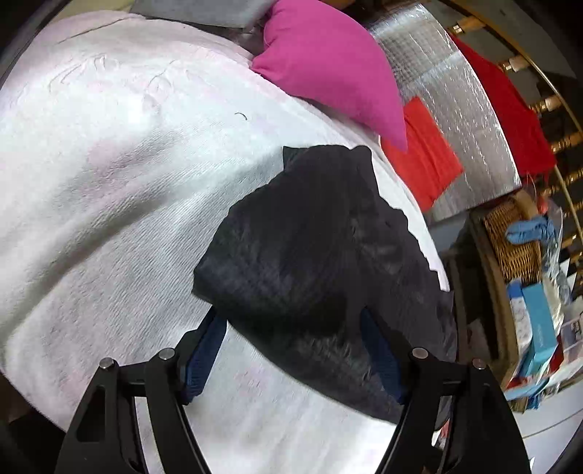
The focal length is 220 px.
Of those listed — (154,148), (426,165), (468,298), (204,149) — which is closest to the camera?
(154,148)

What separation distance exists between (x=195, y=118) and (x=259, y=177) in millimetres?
85

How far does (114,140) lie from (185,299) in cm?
12.6

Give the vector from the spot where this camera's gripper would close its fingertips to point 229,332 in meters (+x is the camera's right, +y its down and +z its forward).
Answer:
(-0.039, 0.017, 0.002)

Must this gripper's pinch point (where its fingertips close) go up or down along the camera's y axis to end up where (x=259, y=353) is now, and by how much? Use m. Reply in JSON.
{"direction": "down", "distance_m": 0.035}

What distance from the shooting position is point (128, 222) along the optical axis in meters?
0.106

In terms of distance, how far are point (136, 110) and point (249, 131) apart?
0.118 meters

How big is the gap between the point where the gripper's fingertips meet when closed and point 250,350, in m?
0.042

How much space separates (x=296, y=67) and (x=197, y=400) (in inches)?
16.72

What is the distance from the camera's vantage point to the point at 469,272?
96.6 centimetres

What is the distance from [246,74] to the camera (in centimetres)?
24.8

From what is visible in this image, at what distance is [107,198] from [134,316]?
0.072 m

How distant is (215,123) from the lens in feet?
0.578

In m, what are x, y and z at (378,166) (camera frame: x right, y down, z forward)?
(0.200, -0.195, 0.463)

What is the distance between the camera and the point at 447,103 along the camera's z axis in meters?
0.616

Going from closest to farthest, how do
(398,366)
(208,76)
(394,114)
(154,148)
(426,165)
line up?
1. (398,366)
2. (154,148)
3. (208,76)
4. (394,114)
5. (426,165)

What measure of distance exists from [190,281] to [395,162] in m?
0.775

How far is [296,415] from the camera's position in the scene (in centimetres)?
14.0

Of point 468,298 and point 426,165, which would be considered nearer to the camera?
point 426,165

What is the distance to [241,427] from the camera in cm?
11.2

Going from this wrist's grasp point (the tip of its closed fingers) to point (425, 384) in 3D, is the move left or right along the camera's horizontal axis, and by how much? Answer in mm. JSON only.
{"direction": "right", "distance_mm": 44}

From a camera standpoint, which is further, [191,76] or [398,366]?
[191,76]

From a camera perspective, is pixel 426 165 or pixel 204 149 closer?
pixel 204 149

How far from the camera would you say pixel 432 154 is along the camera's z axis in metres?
0.715

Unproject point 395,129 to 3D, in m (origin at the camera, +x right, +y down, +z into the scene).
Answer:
(0.232, -0.270, 0.410)

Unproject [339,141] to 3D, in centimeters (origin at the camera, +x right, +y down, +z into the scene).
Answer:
(8.4, -19.4, 35.7)

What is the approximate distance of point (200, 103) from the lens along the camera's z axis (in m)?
0.174
